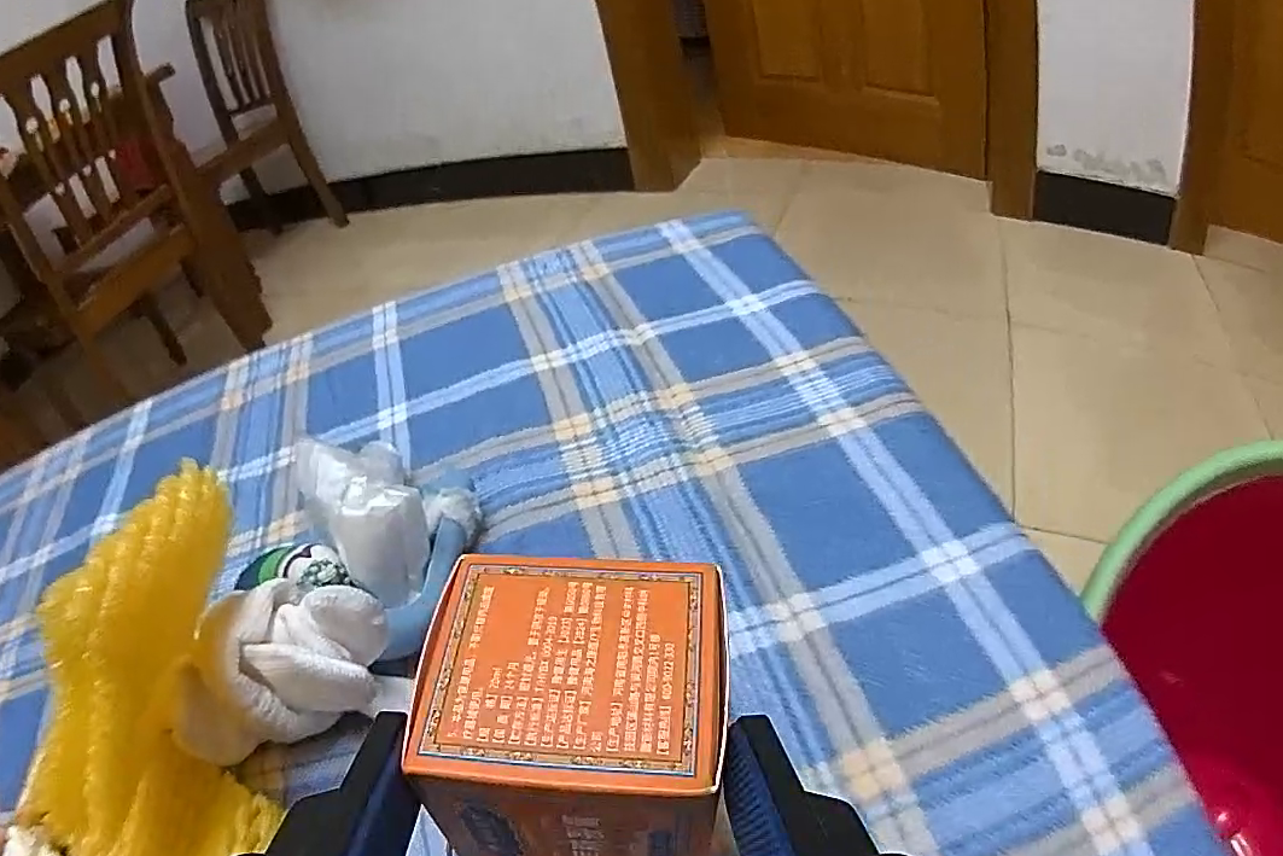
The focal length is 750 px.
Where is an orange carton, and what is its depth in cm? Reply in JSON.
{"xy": [573, 665], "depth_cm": 11.4}
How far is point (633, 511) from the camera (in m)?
0.23
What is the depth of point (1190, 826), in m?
0.12
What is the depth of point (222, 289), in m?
1.46
